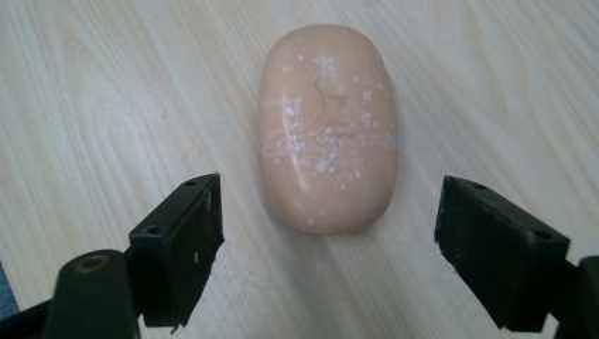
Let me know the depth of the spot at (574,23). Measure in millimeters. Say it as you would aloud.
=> one hundred fifty-six millimetres
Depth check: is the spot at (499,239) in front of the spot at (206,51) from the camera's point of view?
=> yes
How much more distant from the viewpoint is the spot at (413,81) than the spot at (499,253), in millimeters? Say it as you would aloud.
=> eighty-three millimetres
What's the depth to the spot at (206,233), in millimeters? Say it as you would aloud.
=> eighty-two millimetres
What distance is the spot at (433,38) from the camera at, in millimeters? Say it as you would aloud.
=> one hundred fifty-five millimetres
